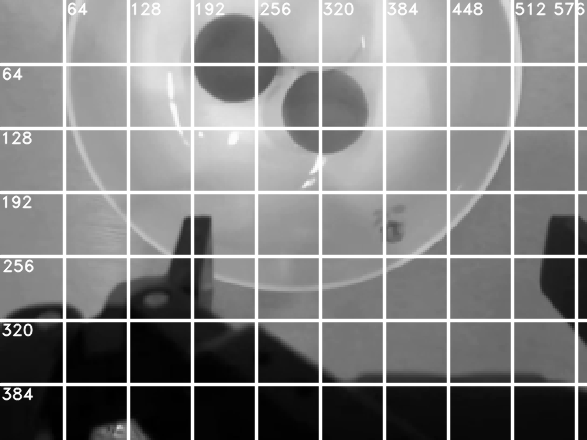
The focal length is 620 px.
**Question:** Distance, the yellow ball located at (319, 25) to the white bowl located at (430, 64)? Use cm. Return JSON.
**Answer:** {"estimate_cm": 5.7}

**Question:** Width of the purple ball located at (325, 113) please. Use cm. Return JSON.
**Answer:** {"estimate_cm": 3.8}

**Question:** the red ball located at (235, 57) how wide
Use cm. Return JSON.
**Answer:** {"estimate_cm": 3.9}

